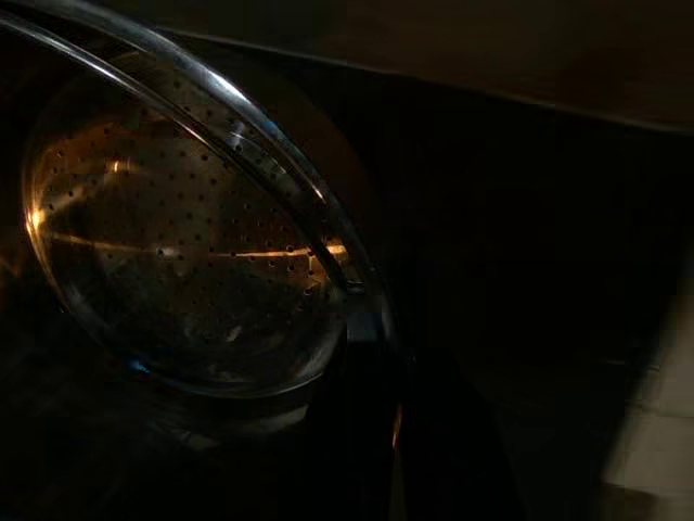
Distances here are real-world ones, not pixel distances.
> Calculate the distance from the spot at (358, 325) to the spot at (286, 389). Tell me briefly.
Best guess: 115 millimeters.
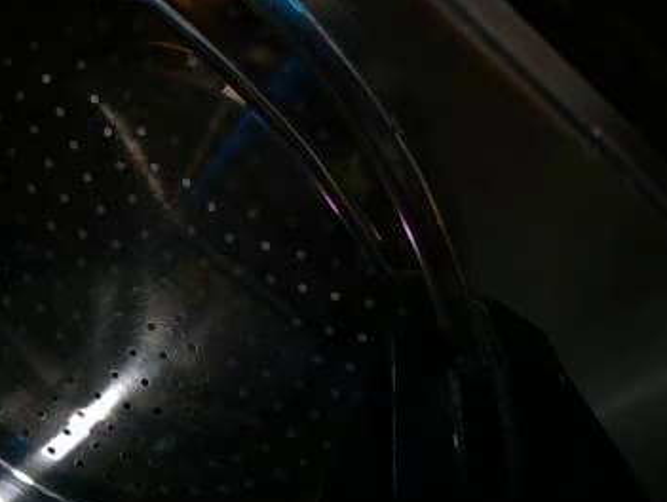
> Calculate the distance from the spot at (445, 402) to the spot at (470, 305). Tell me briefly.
Best guess: 15 millimeters.
